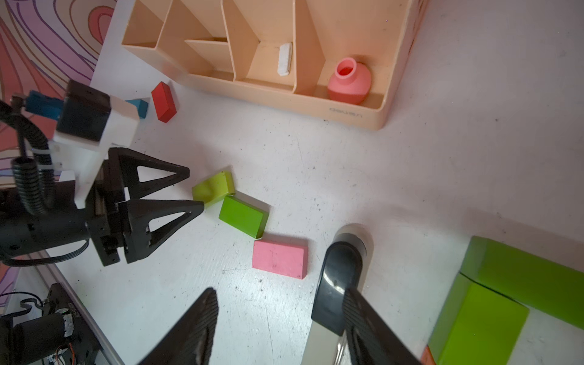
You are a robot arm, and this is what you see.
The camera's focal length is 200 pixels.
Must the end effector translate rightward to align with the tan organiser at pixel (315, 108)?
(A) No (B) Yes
B
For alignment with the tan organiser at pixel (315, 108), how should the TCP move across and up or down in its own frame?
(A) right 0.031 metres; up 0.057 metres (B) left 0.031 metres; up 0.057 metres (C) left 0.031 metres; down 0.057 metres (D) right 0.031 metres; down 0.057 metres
A
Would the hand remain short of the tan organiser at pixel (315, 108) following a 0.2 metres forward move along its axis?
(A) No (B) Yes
A
